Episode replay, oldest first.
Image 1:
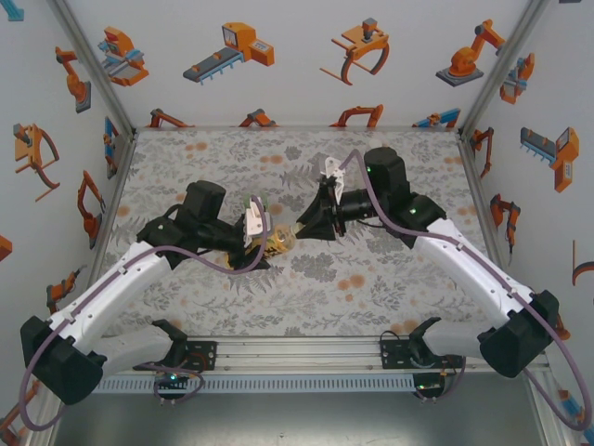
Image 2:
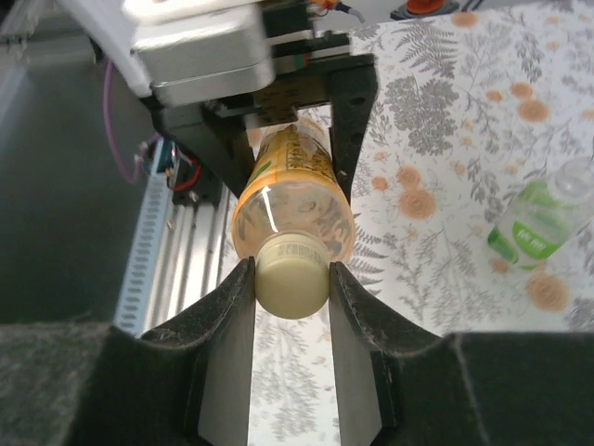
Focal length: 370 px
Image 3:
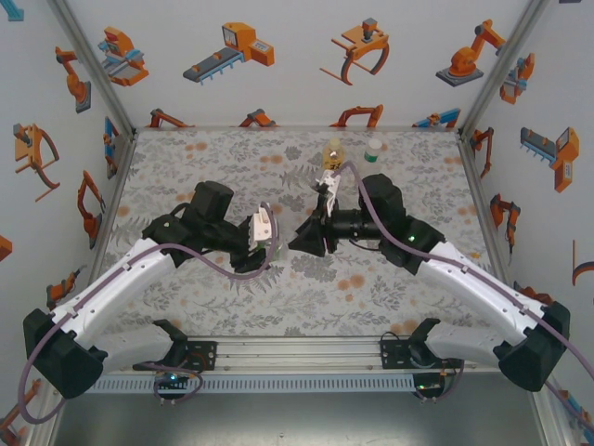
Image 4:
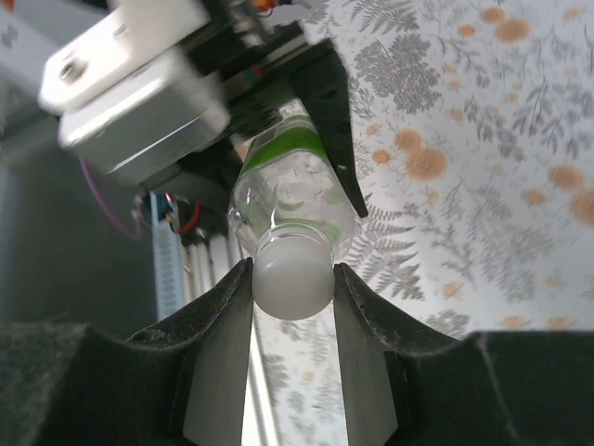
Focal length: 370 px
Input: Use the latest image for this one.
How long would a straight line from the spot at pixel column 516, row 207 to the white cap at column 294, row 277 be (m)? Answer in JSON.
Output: {"value_m": 0.348}
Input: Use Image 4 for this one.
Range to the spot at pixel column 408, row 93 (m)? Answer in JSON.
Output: {"value_m": 0.491}
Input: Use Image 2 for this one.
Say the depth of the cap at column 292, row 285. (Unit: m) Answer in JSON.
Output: {"value_m": 0.114}
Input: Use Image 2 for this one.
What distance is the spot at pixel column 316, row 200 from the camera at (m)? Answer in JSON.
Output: {"value_m": 0.176}
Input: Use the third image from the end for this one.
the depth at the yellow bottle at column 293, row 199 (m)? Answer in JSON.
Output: {"value_m": 0.173}
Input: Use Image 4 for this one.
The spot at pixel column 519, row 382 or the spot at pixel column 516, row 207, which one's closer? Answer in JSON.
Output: {"value": "spot at pixel column 519, row 382"}
